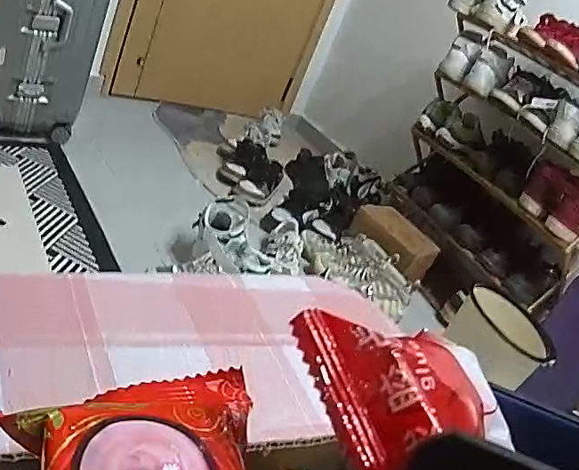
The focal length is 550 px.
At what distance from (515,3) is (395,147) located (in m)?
0.902

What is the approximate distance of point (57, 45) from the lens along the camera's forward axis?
4.903 ft

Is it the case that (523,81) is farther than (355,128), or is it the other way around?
(355,128)

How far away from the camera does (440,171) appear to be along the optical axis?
196.3 cm

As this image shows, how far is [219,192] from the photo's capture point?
1.825 meters

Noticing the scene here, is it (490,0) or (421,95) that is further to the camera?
(421,95)

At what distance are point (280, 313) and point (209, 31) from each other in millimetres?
2050

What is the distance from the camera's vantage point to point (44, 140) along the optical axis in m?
1.653

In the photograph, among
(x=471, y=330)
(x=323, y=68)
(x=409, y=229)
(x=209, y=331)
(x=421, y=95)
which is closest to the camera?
(x=209, y=331)

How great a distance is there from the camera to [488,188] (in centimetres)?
168.9

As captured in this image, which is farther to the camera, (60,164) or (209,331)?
(60,164)

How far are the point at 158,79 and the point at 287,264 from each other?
1.230 meters

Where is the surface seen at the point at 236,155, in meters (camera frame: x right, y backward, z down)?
(-0.183, -1.977, -0.289)

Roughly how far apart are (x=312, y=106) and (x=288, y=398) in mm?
2450

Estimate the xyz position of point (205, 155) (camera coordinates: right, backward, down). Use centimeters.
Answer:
(-30.2, -204.1, -30.2)

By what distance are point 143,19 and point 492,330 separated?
1.762 m

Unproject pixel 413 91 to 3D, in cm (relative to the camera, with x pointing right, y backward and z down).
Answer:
(54.9, -228.4, -62.0)

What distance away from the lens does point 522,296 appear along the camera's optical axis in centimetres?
157.1

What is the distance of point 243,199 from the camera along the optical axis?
1.784m

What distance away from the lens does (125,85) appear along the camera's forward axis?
224.6 centimetres

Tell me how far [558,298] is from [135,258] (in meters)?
1.260

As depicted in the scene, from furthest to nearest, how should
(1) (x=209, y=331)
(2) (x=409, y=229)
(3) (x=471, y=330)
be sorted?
1. (2) (x=409, y=229)
2. (3) (x=471, y=330)
3. (1) (x=209, y=331)

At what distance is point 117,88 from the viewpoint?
2236 millimetres
